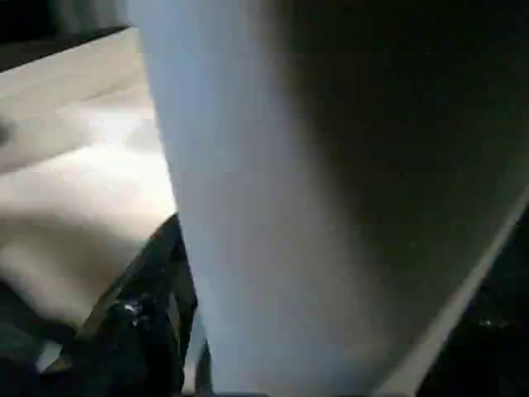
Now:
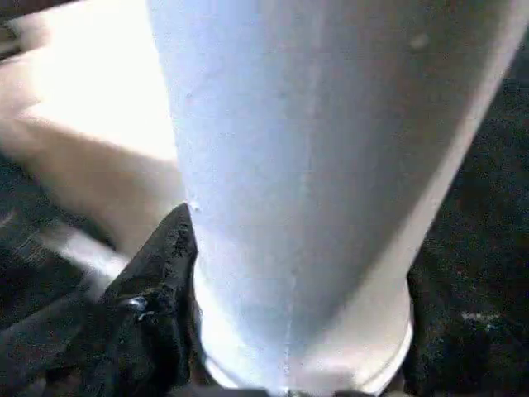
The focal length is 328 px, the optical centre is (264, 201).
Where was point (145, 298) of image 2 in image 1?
on the gripper
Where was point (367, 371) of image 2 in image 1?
out of view
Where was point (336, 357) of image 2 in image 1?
out of view
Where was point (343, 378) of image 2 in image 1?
out of view
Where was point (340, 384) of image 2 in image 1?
out of view
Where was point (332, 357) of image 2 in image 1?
out of view
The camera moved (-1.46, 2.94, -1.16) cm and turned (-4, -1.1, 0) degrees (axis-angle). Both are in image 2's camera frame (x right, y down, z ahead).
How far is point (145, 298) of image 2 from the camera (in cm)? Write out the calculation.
Same point in image 1: it moves with the camera, so can't triangulate
Depth by eye ~ 6.4 cm
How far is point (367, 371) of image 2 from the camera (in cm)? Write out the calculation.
Same point in image 1: out of view, so can't triangulate
Depth by eye ~ 7.1 cm
